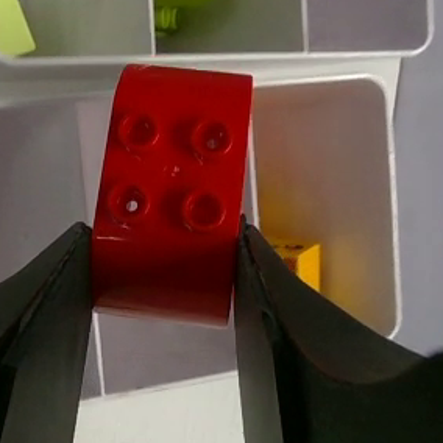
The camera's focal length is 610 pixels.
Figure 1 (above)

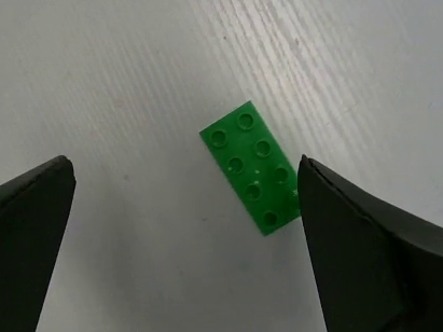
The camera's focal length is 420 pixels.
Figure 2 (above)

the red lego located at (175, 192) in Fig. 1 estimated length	0.06 metres.
